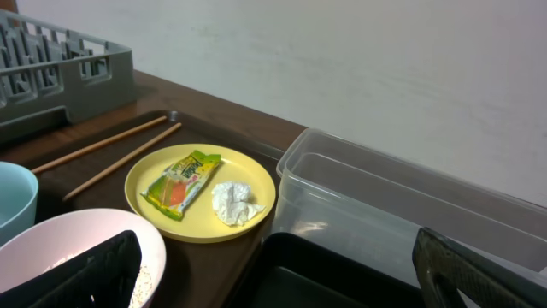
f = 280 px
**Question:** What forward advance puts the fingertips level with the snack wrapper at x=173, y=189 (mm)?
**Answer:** 221

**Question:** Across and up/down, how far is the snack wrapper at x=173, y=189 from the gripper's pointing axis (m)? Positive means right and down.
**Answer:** [-0.122, 0.113]

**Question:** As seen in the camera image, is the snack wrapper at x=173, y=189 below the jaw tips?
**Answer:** no

